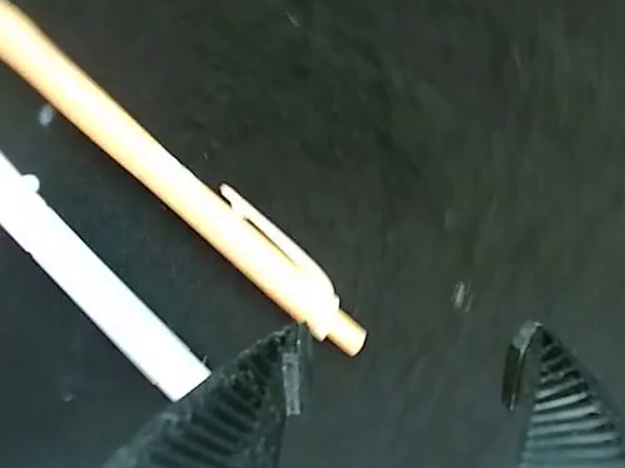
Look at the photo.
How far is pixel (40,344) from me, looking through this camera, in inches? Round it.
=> 7 in
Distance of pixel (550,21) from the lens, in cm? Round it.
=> 17 cm
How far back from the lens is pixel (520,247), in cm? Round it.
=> 17 cm
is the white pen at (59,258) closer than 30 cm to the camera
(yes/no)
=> yes
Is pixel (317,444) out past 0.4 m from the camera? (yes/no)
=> no
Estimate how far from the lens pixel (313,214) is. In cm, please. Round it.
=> 18 cm
